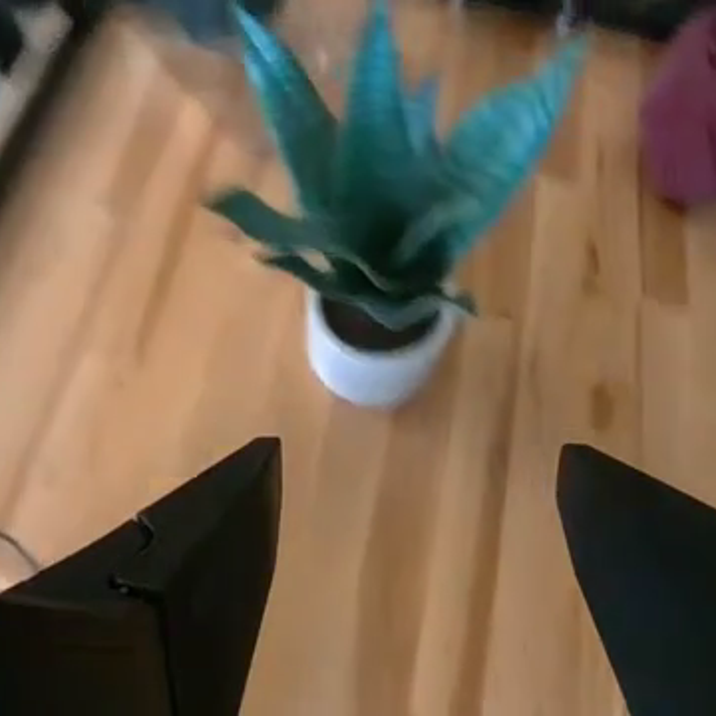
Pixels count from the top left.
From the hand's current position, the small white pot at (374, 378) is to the left.
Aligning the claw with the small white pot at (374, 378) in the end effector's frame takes 1 centimetre to the left and 10 centimetres down.
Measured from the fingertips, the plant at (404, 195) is 25 centimetres away.
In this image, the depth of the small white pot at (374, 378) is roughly 43 centimetres.
